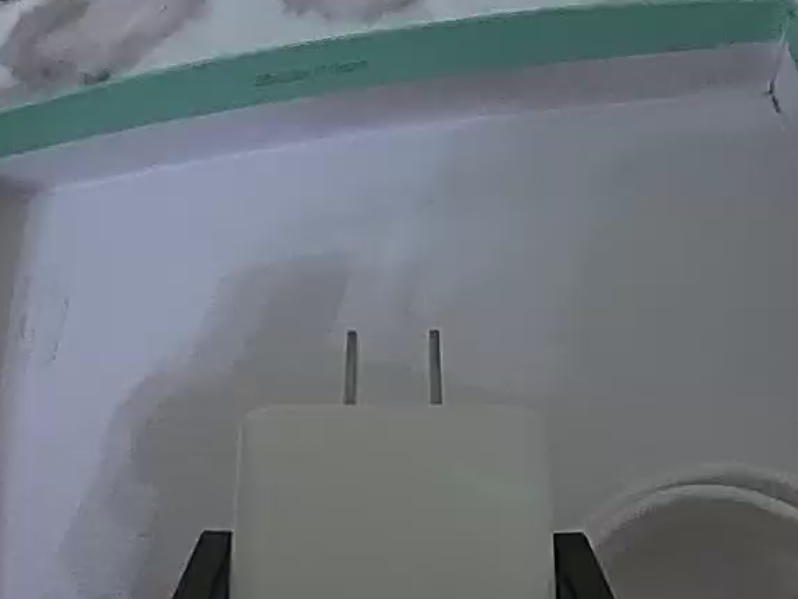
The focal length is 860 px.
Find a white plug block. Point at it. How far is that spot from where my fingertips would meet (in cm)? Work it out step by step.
Where the fingertips would meet: pixel (389, 566), depth ≈ 12.9 cm
White plug block: pixel (394, 532), depth ≈ 10.2 cm
Forward = object depth - fingertip depth = 10.2 - 12.9 = -2.7 cm
Right of the fingertips ≈ 0.0 cm
Down from the fingertips ≈ -1.2 cm
Total distance = sqrt(forward^2 + right^2 + down^2) = sqrt((-2.7)^2 + 0.0^2 + (-1.2)^2) = 3.0 cm
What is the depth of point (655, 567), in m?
0.153
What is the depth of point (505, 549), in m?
0.102
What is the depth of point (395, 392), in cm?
17.7
